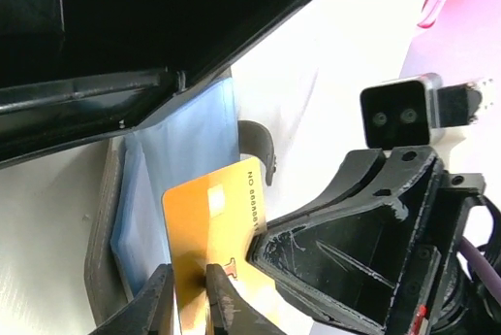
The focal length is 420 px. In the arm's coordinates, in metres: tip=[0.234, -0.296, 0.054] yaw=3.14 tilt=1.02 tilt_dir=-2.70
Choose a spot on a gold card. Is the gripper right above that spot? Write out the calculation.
Gold card: at (214, 205)
Spot straight below the gripper: (93, 235)
Error right in the image ≈ 0.015 m
Error up in the image ≈ 0.021 m
Image right, in the arm's axes = (cos(yaw), sin(yaw)) = (cos(3.14), sin(3.14)) = (-1.000, 0.002)
Image up, in the arm's axes = (-sin(yaw), cos(yaw)) = (-0.002, -1.000)
Move = error right * image right + error up * image up = 0.015 * (-1.000, 0.002) + 0.021 * (-0.002, -1.000) = (-0.015, -0.021) m
Target = tip + move = (0.234, -0.296) + (-0.015, -0.021) = (0.219, -0.317) m
Distance to move = sqrt((-0.015)^2 + (-0.021)^2) = 0.026 m
Lined up (within 0.02 m)? 0.026 >= 0.02, so no
